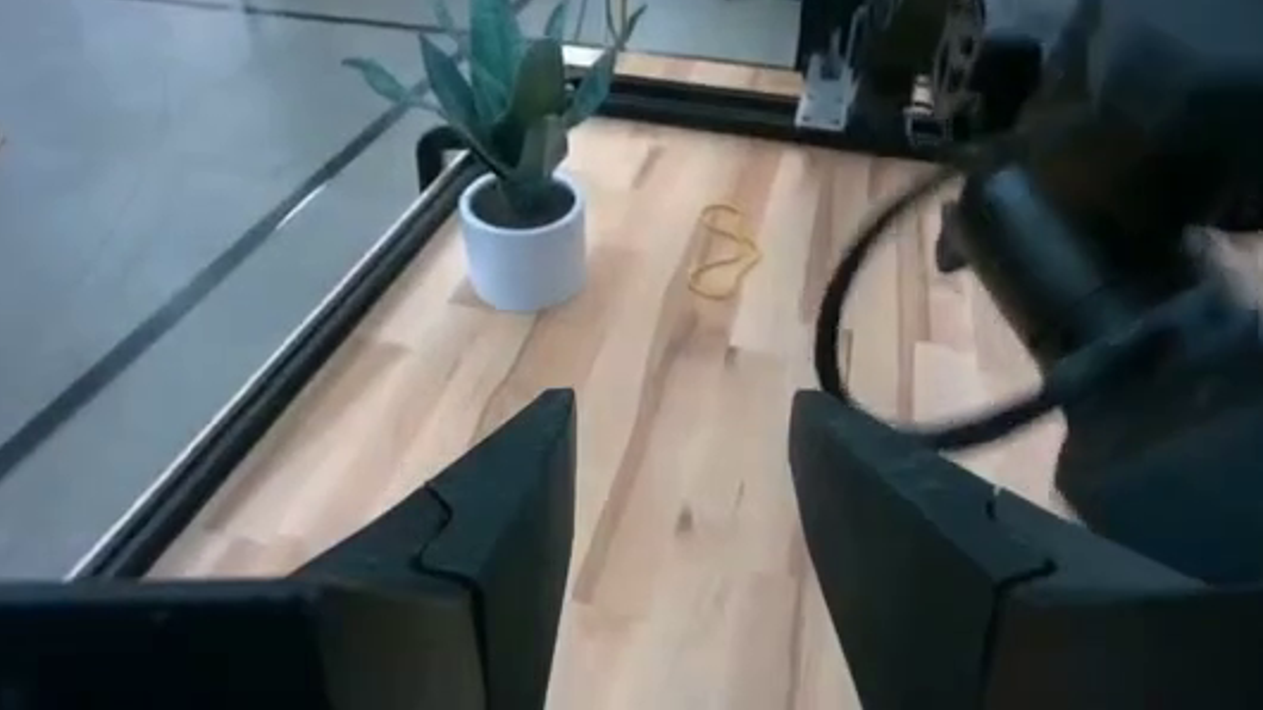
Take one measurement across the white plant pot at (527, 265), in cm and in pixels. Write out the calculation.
Physical size ≈ 8.0 cm
Opposite edges: (465, 243), (585, 243)
Size in the image = 585 - 465 = 120 px
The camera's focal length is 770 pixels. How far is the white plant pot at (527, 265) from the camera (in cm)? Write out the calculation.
Depth = focal length × physical size / size in the image = 770 × 8.0 / 120 = 51.3 cm
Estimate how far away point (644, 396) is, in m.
0.467
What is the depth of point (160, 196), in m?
2.119
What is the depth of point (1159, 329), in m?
0.160
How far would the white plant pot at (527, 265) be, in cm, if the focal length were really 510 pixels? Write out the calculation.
Depth = focal length × physical size / size in the image = 510 × 8.0 / 120 = 34.0 cm
